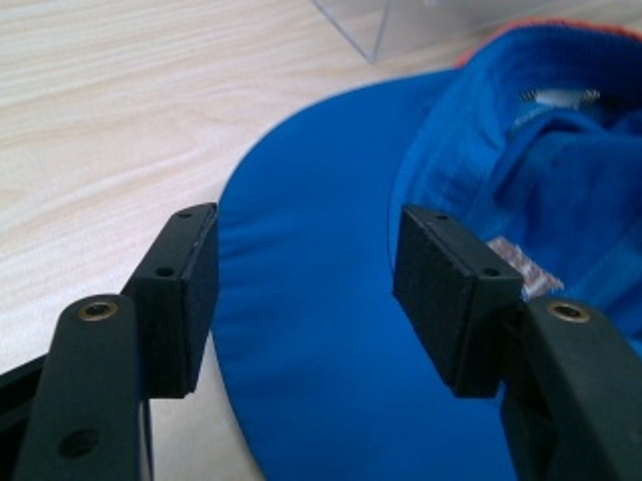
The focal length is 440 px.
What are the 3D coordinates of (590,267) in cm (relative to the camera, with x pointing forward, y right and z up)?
(16.5, 9.6, -1.0)

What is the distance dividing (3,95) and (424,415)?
0.226 m

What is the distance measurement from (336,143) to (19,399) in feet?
0.441

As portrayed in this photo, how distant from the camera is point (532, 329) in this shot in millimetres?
71

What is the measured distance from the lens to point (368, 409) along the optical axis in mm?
143

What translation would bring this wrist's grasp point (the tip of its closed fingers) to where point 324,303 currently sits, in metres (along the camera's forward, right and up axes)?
(0.045, 0.001, -0.021)

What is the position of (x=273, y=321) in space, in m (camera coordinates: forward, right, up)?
(0.151, -0.017, -0.028)

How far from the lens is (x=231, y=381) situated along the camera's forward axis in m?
0.139

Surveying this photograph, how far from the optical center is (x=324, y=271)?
0.161 metres

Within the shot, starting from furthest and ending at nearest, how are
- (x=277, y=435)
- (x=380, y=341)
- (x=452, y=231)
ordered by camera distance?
(x=380, y=341) > (x=277, y=435) > (x=452, y=231)

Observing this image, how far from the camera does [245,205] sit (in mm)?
166

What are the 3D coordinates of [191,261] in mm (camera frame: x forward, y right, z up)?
(82, -25, -4)

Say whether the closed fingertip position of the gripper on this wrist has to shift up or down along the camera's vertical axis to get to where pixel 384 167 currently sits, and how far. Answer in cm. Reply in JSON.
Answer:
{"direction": "up", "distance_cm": 3.0}

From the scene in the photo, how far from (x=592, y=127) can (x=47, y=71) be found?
24.7cm

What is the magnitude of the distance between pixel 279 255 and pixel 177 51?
0.136 m

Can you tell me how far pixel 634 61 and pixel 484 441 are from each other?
0.172m

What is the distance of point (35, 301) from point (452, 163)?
159 mm

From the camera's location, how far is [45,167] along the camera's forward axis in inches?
6.83

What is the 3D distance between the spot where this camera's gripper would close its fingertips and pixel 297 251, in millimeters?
51

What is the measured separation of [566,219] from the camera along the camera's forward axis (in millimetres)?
169

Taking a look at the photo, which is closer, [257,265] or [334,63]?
[257,265]

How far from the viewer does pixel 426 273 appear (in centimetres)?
9.4

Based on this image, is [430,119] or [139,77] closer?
[430,119]

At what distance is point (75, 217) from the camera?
0.164m

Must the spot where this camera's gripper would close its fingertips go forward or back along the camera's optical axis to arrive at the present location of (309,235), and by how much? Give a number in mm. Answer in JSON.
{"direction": "forward", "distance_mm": 53}

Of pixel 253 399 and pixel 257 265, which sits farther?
pixel 257 265

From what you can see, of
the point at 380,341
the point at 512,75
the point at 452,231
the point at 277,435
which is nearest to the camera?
the point at 452,231
